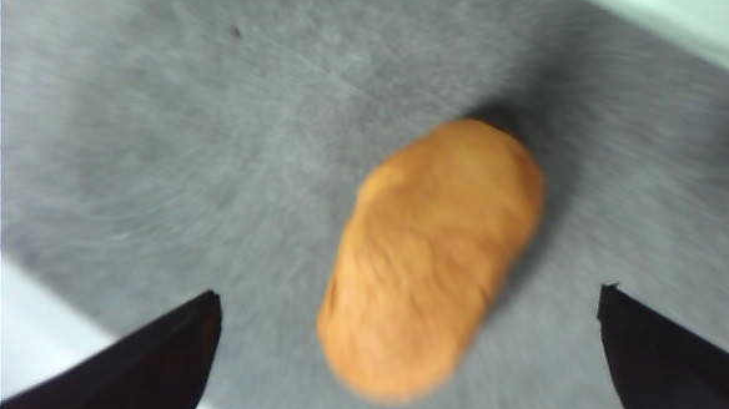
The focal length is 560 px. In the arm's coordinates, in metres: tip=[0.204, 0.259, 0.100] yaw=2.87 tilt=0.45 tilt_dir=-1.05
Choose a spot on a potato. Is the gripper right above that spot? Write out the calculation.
Potato: at (431, 256)
Going straight down, the gripper lands at: (450, 274)
Gap right in the image ≈ -0.006 m
Gap up in the image ≈ 0.004 m
Image right, in the arm's axes = (cos(yaw), sin(yaw)) = (cos(2.87), sin(2.87)) = (-0.963, 0.268)
Image up, in the arm's axes = (-sin(yaw), cos(yaw)) = (-0.268, -0.963)
Move = gap right × image right + gap up × image up = -0.006 × (-0.963, 0.268) + 0.004 × (-0.268, -0.963) = (0.005, -0.005) m
New position = tip + move = (0.204, 0.259) + (0.005, -0.005) = (0.209, 0.254) m
Distance to move = √(0.005² + (-0.005)²) = 0.007 m
Lined up (within 0.02 m)? 0.007 < 0.02, so yes
